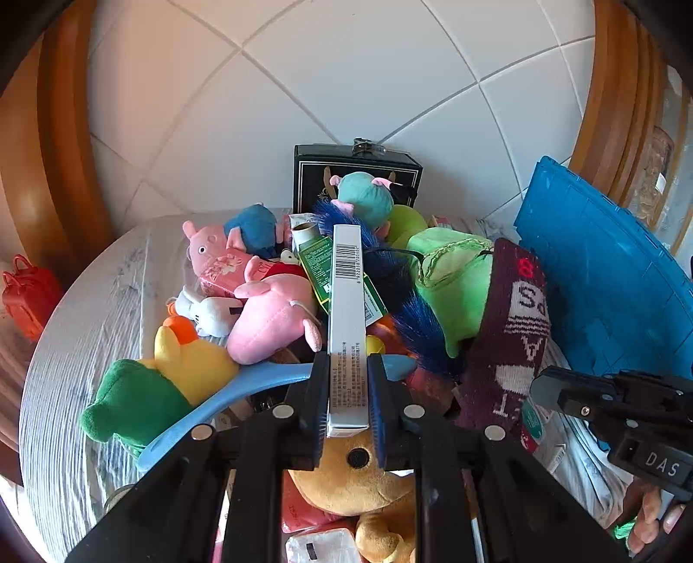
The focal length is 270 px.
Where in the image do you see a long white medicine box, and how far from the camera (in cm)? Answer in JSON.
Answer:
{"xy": [347, 303], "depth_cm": 13.3}

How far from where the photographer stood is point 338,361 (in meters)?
0.114

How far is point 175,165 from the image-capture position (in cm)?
53.3

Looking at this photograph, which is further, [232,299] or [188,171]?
[188,171]

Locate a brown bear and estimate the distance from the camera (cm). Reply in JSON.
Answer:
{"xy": [360, 477], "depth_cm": 14.4}

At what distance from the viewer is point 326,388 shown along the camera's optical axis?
10.2 cm

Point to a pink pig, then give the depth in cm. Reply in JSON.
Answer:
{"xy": [269, 321], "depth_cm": 24.3}

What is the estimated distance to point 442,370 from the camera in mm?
260

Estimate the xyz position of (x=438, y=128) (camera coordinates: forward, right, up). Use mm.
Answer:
(579, 242, 431)

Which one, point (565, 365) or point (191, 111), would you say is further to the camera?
point (191, 111)

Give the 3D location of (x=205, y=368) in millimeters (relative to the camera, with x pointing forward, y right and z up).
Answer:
(242, -145, -79)

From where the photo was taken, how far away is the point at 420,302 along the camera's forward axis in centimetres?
27.0

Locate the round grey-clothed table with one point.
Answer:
(87, 303)

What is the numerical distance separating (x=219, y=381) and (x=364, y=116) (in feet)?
2.044

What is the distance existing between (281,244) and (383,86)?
44.9 centimetres

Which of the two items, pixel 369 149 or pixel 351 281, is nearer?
pixel 351 281

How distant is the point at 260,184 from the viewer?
626 mm

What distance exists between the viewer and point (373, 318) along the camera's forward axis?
0.261 meters

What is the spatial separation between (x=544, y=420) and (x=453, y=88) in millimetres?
744

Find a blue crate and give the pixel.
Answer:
(607, 269)

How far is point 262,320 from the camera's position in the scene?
24.3 cm

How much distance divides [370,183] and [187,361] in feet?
1.207

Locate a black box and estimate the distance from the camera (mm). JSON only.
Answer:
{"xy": [312, 186], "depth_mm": 529}
